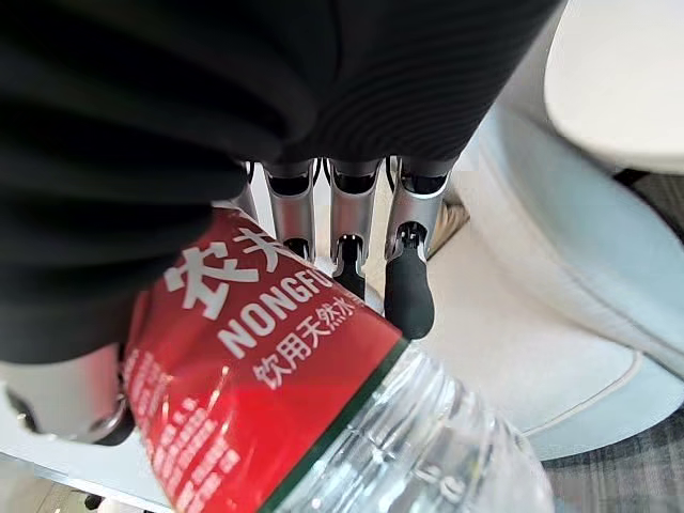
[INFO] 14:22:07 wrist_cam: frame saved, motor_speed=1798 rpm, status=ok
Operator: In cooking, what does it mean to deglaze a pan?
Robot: It means adding liquid to a hot pan to loosen and dissolve the browned bits stuck to the bottom.
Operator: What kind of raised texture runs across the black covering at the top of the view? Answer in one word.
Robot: Ridges
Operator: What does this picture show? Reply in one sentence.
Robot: A black and silver robotic hand is at a clear plastic bottle with a red label, with pale, rounded surfaces behind it.
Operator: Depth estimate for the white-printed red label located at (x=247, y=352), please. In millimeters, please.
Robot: Close to 65mm.
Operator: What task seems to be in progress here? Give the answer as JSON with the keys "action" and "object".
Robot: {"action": "grasping", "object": "bottle"}
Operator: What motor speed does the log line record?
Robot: The log line records a motor speed of 1798 rpm.
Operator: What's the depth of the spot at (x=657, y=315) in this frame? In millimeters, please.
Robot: Looks like 394mm.
